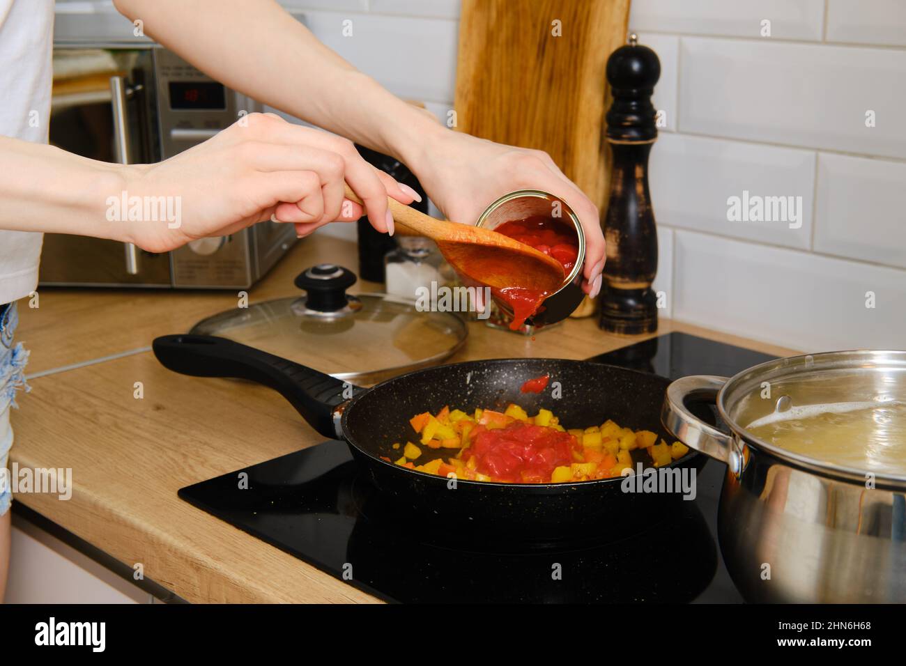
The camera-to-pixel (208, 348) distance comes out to 1191 millimetres.
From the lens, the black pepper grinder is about 1325 millimetres away.
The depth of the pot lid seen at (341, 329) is 1337 millimetres.
